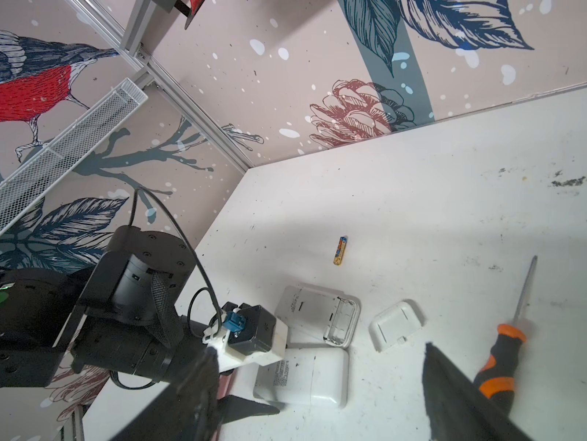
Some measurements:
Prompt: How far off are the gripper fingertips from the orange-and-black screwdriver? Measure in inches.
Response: roughly 7.2 inches

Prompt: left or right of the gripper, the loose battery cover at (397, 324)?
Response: right

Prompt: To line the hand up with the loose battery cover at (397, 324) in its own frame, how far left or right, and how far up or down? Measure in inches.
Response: right by 3.4 inches and down by 5.3 inches

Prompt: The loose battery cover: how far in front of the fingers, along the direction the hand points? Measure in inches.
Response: roughly 5.1 inches

